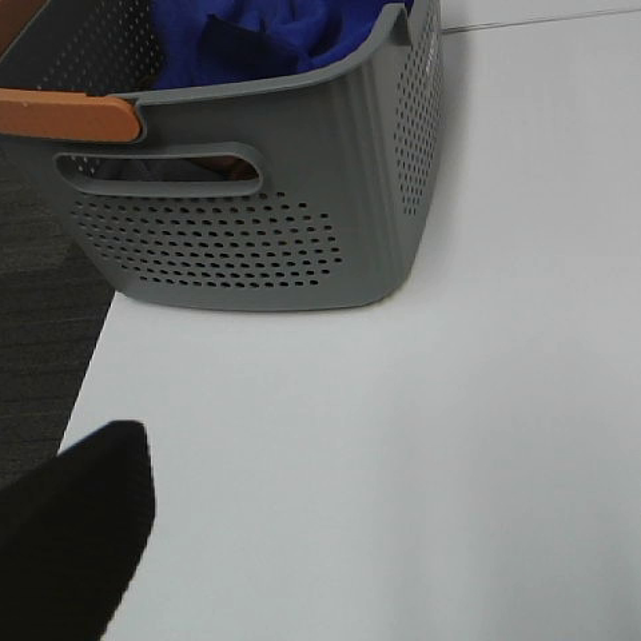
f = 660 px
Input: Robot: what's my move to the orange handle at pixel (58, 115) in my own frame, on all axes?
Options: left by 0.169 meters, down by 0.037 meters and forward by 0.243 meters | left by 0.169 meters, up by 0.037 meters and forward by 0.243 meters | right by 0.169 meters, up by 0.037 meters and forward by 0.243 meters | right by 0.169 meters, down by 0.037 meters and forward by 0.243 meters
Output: left by 0.169 meters, up by 0.037 meters and forward by 0.243 meters
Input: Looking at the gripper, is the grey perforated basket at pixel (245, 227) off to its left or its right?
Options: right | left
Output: left
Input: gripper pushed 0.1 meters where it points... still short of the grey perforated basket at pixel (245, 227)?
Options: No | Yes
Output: Yes
